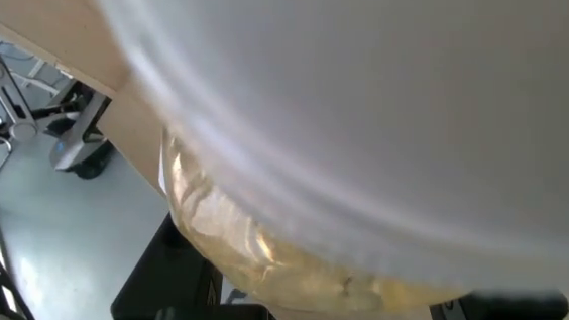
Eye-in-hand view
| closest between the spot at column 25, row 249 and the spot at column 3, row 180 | spot at column 25, row 249 |
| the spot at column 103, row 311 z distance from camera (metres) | 1.4 |
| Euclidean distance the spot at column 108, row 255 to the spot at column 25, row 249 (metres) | 0.7 |
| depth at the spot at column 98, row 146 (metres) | 1.7 |
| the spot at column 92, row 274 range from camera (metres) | 1.6 |
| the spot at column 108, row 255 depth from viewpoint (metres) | 1.6 |
